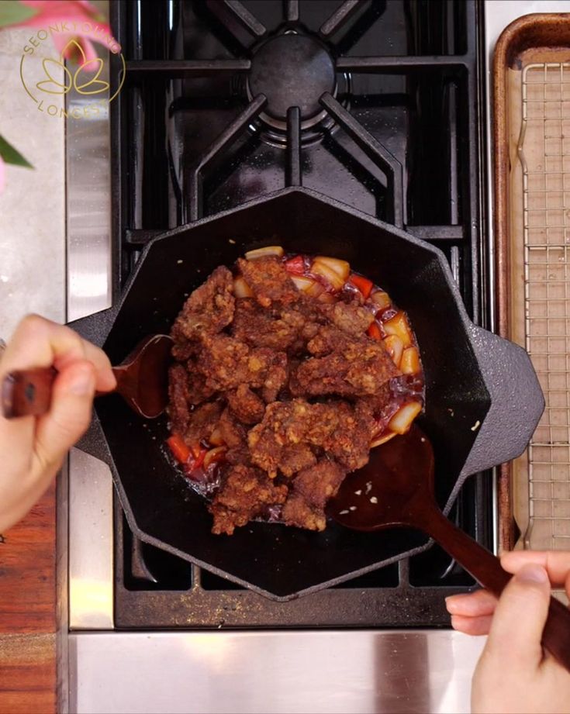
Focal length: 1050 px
Query: Give the depth of the fried chicken piece @ (309, 433) relative to the camera.
1: 0.797 m
2: 1.195 m
Result: 1
Query: What is the depth value of the stove burner @ (289, 79)?
1: 0.876 m
2: 1.703 m
Result: 1
Query: What's the camera depth reading for the skillet handle @ (505, 401)?
1: 0.539 m
2: 0.766 m
Result: 2
Query: what depth is the octagonal cast iron pan @ (451, 362) at
1: 0.813 m
2: 0.370 m
Result: 1
Query: Say whether pixel (84, 378) sits closer to the lens than pixel (398, 352) does.
1: Yes
2: No
Result: 1
